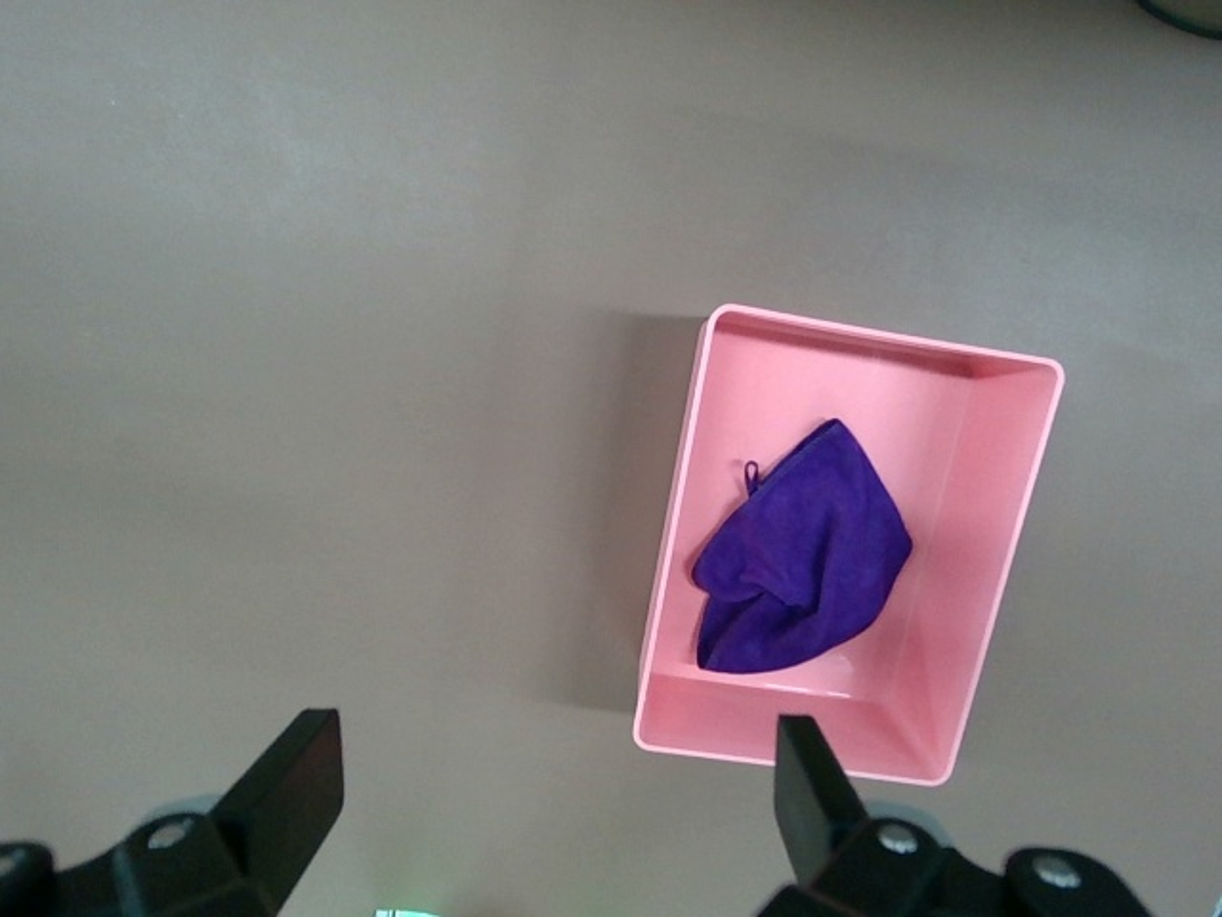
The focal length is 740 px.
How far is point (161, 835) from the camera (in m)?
0.104
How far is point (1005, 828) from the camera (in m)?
0.666
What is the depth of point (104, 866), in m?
0.104
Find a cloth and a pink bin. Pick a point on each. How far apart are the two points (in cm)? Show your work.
Cloth: pixel (802, 554), depth ≈ 58.3 cm
Pink bin: pixel (673, 516), depth ≈ 51.6 cm
Difference in the image plane ≈ 11.3 cm
Depth difference = 58.3 − 51.6 = 6.7 cm
Distance = √(difference in the image plane² + depth difference²) = √(11.3² + 6.7²) = 13.1 cm
